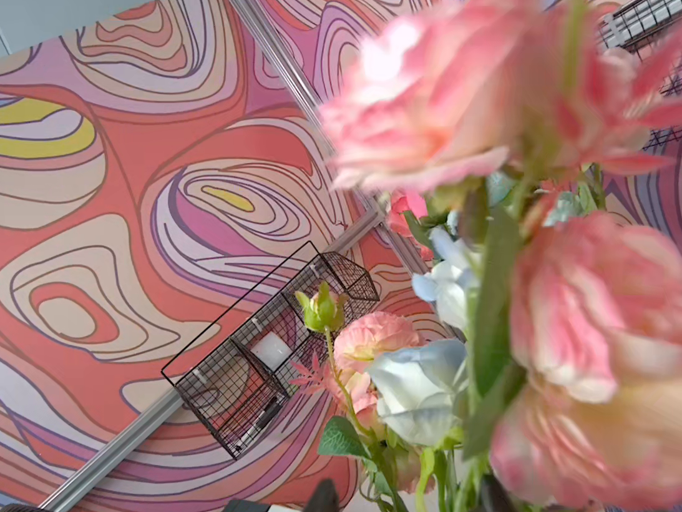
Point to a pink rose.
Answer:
(441, 100)

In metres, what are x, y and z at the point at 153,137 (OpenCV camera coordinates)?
(-0.339, -0.206, 0.837)

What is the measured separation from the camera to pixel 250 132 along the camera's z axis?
91.2 cm

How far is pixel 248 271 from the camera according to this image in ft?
2.88

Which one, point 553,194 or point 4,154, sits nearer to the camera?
point 553,194

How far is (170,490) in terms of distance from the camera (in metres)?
0.78

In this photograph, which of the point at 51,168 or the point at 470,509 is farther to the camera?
the point at 51,168

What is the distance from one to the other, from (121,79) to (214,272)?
363 mm

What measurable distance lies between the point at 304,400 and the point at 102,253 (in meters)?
0.45

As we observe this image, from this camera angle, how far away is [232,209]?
0.88 metres

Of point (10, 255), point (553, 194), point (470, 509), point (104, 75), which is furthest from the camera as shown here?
point (104, 75)

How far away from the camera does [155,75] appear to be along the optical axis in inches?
33.46

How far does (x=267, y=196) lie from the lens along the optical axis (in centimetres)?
91.1

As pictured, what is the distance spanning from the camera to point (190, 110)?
2.852 feet

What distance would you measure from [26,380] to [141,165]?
0.37m

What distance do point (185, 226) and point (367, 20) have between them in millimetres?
486

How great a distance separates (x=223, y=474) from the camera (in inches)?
32.22

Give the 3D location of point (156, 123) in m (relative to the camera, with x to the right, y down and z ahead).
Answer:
(-0.335, -0.230, 0.840)
